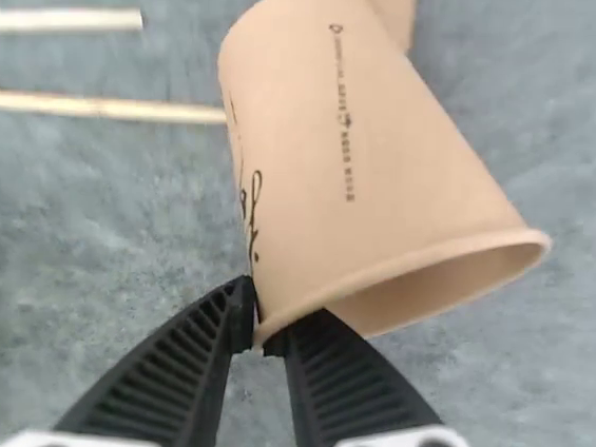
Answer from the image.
**Pick the nearer of the spot at pixel 218,362 and the spot at pixel 65,197.**
The closer one is the spot at pixel 218,362.

**depth from camera for the spot at pixel 526,82**
It's 9.5 inches away.

**Measure the straight-line distance from the spot at pixel 160,386 to the spot at pixel 65,197.**
Approximately 5.8 inches.

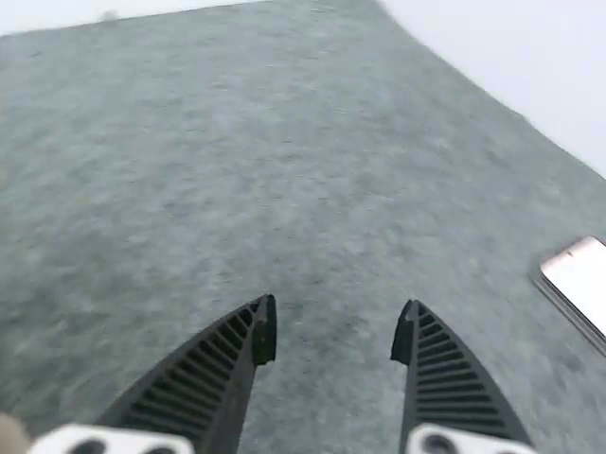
**Pick the nearer of the spot at pixel 103,376 and the spot at pixel 115,169.**
The closer one is the spot at pixel 103,376.

**depth from camera for the spot at pixel 461,129**
It's 14.6 inches away.

**Measure the straight-line distance from the spot at pixel 115,169 to the spot at pixel 422,324.**
Approximately 10.6 inches.

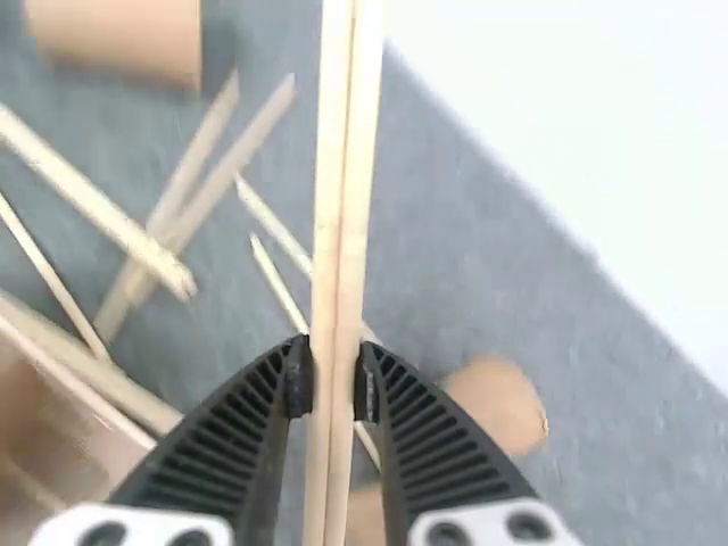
**Pick the nearer of the spot at pixel 213,372 and the spot at pixel 569,495.**
The closer one is the spot at pixel 213,372.

**depth from camera for the spot at pixel 455,74**
It's 17.5 inches away.

**Measure the straight-line distance from the spot at pixel 241,106 to the spot at pixel 26,137.**
Approximately 6.0 inches.

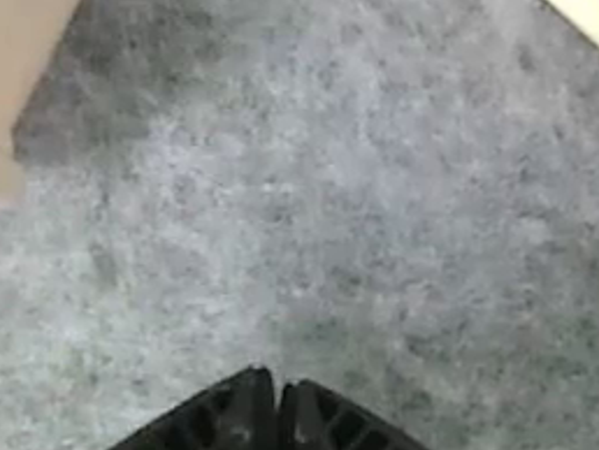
**depth from camera for the spot at pixel 516,395**
It's 6.7 inches away.

**Measure the straight-line distance from the spot at pixel 400,196 to the spot at pixel 542,19.**
Approximately 1.4 inches.

